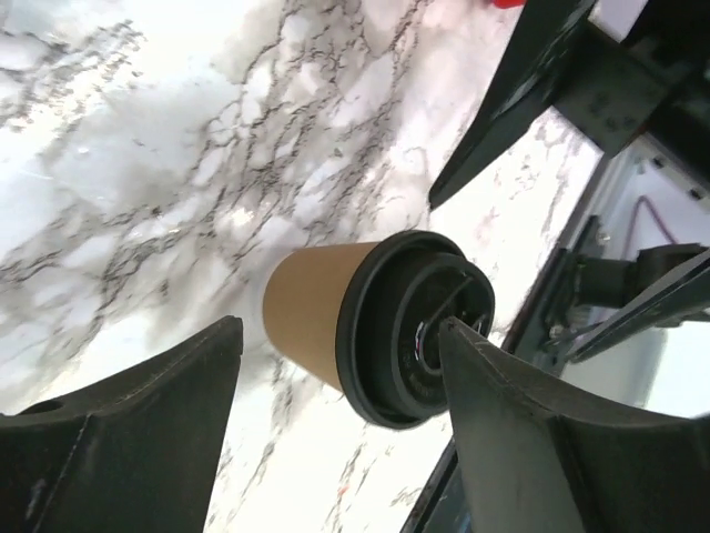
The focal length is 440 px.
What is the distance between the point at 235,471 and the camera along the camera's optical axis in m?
0.243

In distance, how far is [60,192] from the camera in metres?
0.174

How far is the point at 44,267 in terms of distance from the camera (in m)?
0.172

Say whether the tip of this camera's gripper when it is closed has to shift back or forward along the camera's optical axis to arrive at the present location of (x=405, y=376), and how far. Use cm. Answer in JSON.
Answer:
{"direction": "forward", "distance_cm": 2.3}

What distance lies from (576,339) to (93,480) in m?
0.598

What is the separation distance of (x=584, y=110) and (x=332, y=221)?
0.149 m

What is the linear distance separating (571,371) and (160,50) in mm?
605

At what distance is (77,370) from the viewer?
18.4 centimetres

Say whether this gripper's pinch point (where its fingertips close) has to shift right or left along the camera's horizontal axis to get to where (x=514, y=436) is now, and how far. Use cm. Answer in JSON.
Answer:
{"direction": "right", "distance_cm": 3.6}

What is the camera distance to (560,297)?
52.1 centimetres

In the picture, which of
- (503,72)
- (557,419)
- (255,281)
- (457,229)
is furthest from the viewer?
(457,229)

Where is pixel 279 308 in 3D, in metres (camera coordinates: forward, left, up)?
(0.223, 0.041, -0.019)

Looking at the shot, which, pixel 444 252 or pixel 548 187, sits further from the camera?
pixel 548 187

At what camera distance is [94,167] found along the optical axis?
181 millimetres

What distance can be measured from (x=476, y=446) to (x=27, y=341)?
174 millimetres

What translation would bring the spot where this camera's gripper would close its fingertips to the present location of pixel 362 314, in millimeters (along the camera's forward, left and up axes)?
(21, -8, 2)

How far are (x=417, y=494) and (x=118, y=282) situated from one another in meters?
0.303

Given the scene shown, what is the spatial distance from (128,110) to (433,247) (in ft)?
0.480

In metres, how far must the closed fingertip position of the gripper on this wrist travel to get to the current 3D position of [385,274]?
0.035

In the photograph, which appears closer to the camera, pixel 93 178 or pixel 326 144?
pixel 93 178

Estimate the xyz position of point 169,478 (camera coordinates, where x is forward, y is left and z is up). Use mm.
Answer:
(93, 41, -45)

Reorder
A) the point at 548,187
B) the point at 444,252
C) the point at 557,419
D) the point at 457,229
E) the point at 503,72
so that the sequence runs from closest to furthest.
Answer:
the point at 557,419 → the point at 503,72 → the point at 444,252 → the point at 457,229 → the point at 548,187

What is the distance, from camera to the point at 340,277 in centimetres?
18.3

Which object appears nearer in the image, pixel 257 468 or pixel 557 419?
pixel 557 419

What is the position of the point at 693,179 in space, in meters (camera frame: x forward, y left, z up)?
(0.172, -0.134, 0.037)

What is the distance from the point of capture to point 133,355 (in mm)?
200

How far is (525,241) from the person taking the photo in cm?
46.6
